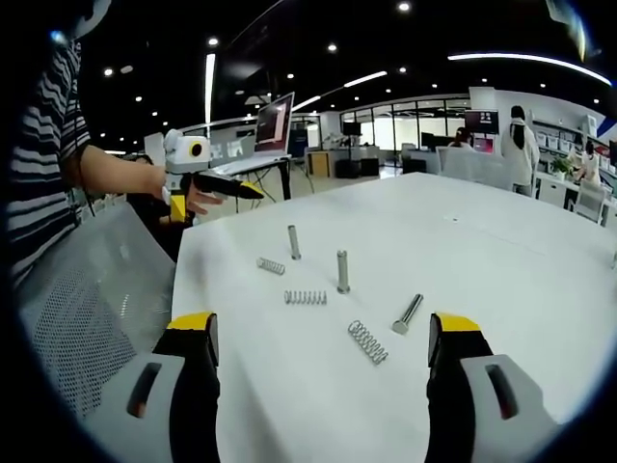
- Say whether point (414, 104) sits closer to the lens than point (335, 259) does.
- No
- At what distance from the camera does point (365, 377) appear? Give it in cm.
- 13.9 cm
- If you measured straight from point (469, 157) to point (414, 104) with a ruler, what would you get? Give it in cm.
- 509.9 cm
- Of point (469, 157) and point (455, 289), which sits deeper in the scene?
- Point (469, 157)
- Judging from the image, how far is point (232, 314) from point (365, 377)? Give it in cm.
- 17.3 cm
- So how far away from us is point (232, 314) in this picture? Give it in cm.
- 22.6 cm
